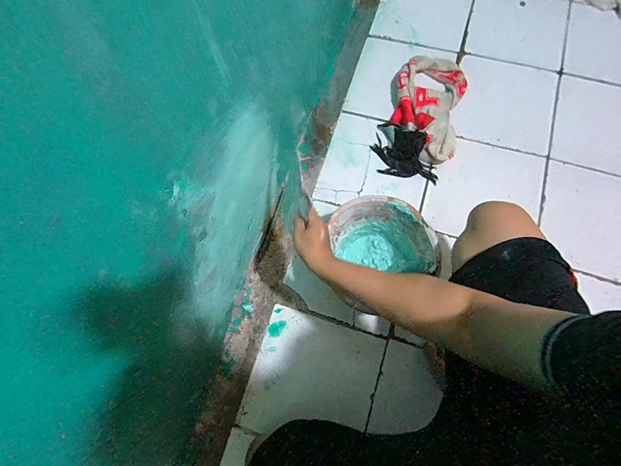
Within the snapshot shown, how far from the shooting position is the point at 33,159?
531mm

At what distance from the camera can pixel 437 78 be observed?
0.927m

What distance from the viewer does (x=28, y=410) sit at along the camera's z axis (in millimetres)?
538

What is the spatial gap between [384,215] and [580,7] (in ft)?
3.533

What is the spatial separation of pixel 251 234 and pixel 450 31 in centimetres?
90.9

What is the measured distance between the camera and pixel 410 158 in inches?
33.96

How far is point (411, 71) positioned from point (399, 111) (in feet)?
0.463

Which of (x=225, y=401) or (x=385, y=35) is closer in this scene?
(x=225, y=401)

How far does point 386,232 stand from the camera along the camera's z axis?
769 mm

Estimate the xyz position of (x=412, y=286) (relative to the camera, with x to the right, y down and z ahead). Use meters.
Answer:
(0.143, 0.075, 0.429)

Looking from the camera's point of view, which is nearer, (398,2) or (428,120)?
(428,120)

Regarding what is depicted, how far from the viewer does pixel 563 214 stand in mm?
940

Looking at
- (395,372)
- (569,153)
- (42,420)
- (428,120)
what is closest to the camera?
(42,420)

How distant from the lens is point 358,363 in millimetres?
757

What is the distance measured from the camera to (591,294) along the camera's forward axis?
2.517 ft

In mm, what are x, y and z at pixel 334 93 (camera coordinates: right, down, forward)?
(74, -425, 938)

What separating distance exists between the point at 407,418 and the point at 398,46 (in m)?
1.101

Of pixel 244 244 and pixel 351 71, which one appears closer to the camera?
pixel 244 244

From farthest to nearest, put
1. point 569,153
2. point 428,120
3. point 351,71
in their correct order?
point 569,153 > point 351,71 > point 428,120

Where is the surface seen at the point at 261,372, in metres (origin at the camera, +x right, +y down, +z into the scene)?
(-0.124, 0.351, 0.768)

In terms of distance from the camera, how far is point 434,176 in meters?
0.863

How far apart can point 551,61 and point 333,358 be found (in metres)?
1.221

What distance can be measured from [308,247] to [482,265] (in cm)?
31.6
